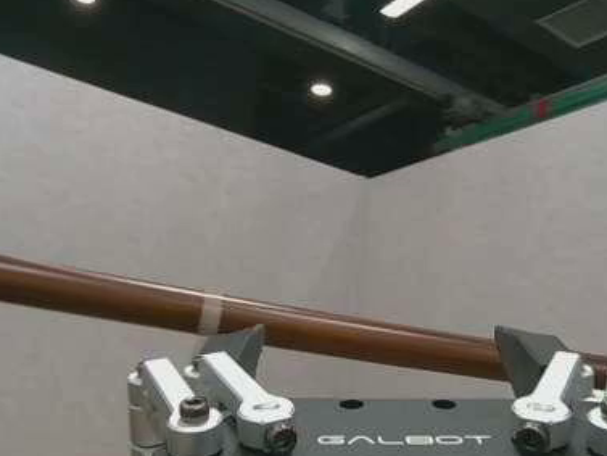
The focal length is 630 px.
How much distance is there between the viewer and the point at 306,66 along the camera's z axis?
19.154 ft

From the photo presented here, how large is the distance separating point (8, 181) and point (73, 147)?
22.2 cm

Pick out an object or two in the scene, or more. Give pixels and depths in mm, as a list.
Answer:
- bar [39, 276]: 331 mm

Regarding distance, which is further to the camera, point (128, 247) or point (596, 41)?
point (596, 41)

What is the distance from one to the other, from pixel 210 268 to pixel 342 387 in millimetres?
656

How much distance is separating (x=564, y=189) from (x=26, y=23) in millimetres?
4337

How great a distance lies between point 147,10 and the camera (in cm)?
540.0

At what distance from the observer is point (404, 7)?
12.361 ft

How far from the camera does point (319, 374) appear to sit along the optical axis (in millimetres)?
2386

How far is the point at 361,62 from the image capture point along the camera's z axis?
4337 mm

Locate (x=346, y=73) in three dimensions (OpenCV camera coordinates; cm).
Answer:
(39.6, -139.5, 561.6)

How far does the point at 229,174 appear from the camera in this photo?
2.371 m

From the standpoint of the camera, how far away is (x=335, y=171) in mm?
2486

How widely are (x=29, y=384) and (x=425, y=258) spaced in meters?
1.333

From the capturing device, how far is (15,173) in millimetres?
2031

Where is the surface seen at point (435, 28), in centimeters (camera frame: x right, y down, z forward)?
(97.4, -147.3, 452.4)

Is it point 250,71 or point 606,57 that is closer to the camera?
point 606,57

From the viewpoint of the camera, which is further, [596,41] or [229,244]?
[596,41]
